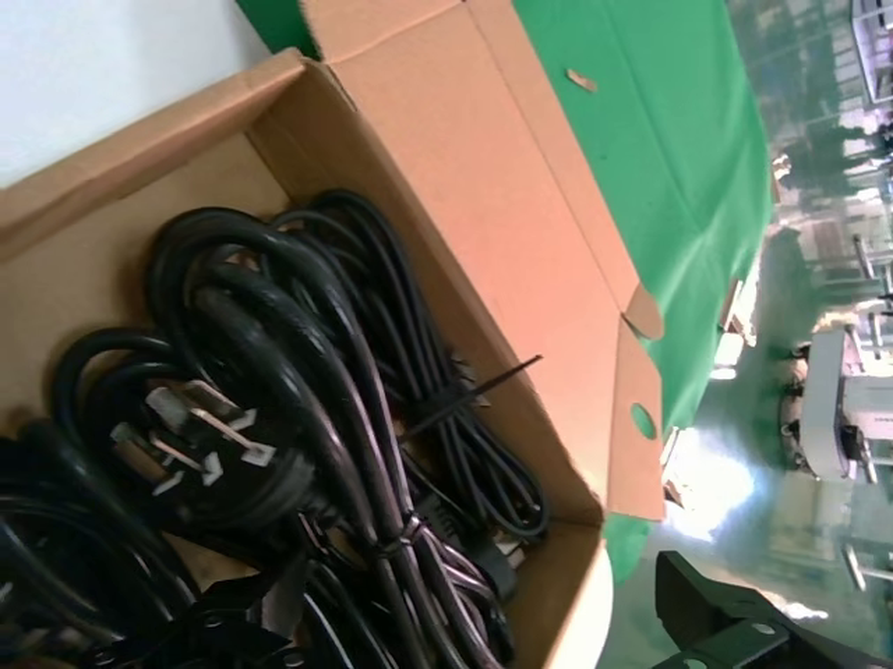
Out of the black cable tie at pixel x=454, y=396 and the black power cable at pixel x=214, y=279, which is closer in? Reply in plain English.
The black cable tie at pixel x=454, y=396 and the black power cable at pixel x=214, y=279 differ in depth, and the closer of them is the black power cable.
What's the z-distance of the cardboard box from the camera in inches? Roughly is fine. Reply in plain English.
Along the camera's viewing axis, the cardboard box is 9 inches out.
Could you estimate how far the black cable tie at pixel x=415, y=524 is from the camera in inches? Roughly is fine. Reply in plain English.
Looking through the camera, the black cable tie at pixel x=415, y=524 is about 7 inches away.
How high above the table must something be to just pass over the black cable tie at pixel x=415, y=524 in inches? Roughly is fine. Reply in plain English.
The top of the black cable tie at pixel x=415, y=524 is 3 inches above the table.
